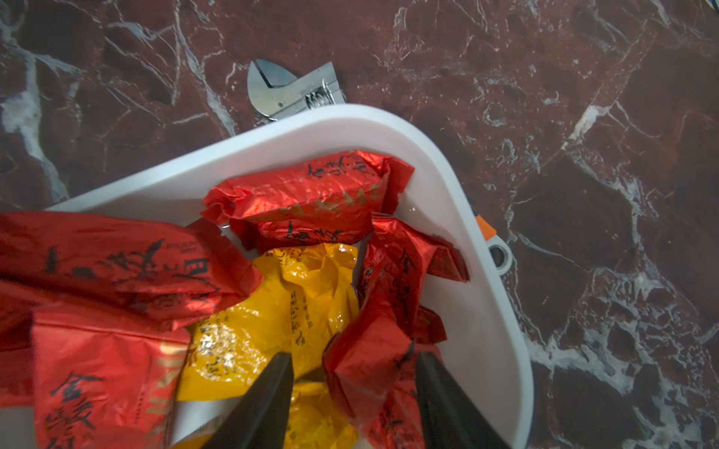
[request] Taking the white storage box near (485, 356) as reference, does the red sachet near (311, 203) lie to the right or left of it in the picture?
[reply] Left
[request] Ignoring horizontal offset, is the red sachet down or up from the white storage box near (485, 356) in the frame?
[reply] Up
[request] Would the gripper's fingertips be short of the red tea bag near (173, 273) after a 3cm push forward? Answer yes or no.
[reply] No
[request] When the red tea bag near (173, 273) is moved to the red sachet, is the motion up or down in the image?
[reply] Up
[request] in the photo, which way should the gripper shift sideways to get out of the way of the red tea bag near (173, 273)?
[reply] Right
